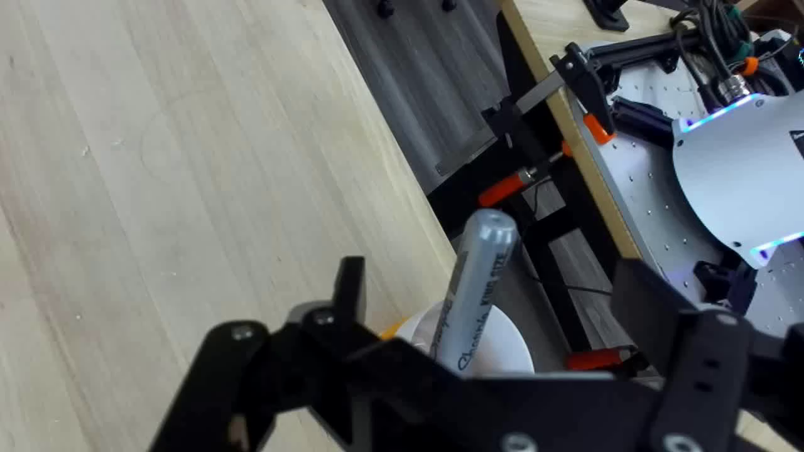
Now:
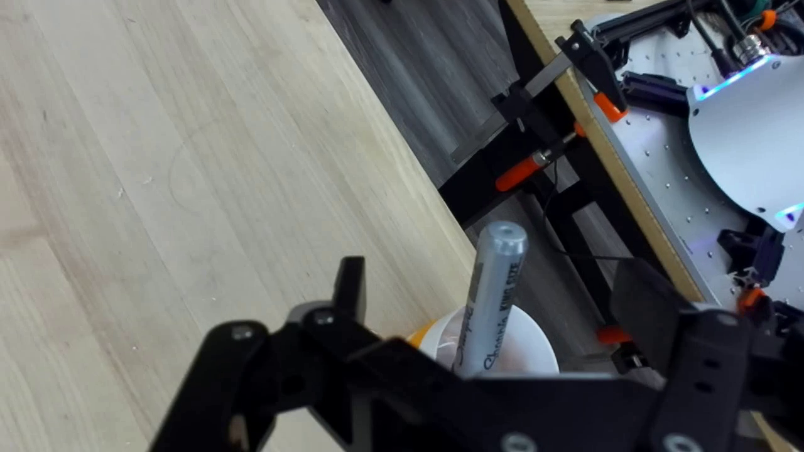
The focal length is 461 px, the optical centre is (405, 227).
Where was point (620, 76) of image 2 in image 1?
[610, 101]
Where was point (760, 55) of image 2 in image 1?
[744, 94]
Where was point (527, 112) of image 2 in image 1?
[516, 128]
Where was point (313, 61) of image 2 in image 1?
[306, 46]
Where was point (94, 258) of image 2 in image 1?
[46, 217]
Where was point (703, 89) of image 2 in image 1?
[688, 122]
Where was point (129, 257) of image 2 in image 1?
[85, 220]
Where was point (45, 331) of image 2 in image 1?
out of view
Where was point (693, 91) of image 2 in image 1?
[678, 123]
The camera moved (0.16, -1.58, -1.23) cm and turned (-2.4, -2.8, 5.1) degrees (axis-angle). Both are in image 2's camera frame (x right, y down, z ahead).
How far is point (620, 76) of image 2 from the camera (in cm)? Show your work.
In image 1: (610, 101)
Lens distortion: small
Without the rotation = (610, 101) rotated by (2.4, 2.8, -5.1) degrees = (627, 57)
Shift in y = 57 - 76 = -19 px
Pixels from centre = 57 - 227 = -170 px
Depth = (focal length * move down - pixels from centre * move ahead) / shift = (461 * (-1.58) - (-170) * (-1.23)) / (-19) = (-728.38 - 209.1) / (-19) = -937.48 / (-19) = 49.3 cm
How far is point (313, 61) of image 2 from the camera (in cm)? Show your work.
In image 1: (306, 46)
Lens distortion: small
Without the rotation = (306, 46) rotated by (2.4, 2.8, -5.1) degrees = (311, 34)
Shift in y = 34 - 61 = -27 px
Pixels from centre = 34 - 227 = -193 px
Depth = (focal length * move down - pixels from centre * move ahead) / shift = (461 * (-1.58) - (-193) * (-1.23)) / (-27) = (-728.38 - 237.39) / (-27) = -965.77 / (-27) = 35.8 cm
